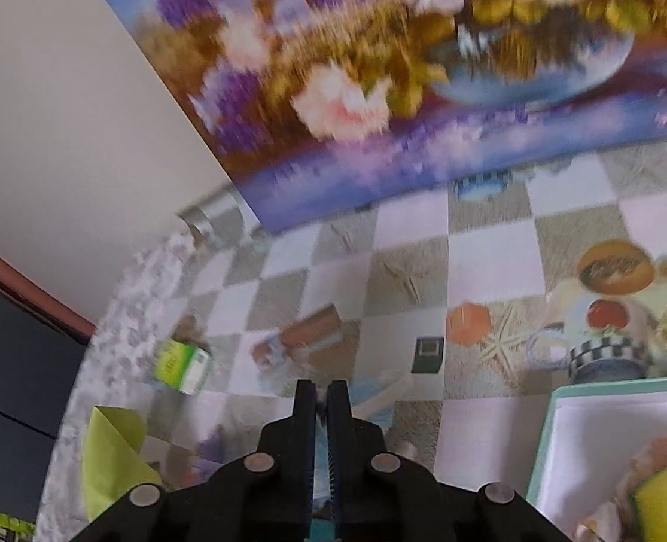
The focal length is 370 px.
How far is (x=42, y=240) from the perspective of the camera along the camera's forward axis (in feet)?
2.624

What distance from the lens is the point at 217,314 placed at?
1.264ft

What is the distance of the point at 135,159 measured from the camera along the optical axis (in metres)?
0.501

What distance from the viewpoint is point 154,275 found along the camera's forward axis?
56.9 cm

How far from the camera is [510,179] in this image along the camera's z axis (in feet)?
0.848

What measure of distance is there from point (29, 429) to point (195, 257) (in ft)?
4.074

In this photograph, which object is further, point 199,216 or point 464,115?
point 199,216

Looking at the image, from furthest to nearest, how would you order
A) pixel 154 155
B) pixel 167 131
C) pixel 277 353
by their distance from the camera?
pixel 154 155 > pixel 167 131 > pixel 277 353

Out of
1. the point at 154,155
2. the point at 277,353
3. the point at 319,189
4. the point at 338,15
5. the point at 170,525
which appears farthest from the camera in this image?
the point at 154,155

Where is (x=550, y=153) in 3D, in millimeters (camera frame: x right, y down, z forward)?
(168, -93, 239)

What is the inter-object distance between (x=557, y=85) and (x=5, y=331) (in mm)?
1656

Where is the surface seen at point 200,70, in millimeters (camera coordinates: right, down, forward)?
(-121, -189, 291)

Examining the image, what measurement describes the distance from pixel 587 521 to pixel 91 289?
4.212 ft

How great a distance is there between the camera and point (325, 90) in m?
0.274

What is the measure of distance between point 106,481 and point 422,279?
0.258m

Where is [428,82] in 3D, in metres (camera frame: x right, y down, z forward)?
(0.071, -0.140, 0.242)

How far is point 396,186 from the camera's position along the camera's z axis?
0.312 meters

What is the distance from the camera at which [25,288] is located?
1.118m

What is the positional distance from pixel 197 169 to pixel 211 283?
185mm

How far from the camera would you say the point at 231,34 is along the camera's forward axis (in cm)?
25.9

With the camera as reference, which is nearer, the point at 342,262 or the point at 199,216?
the point at 342,262

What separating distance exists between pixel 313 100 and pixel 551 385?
0.268 metres

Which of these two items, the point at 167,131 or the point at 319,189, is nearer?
the point at 319,189
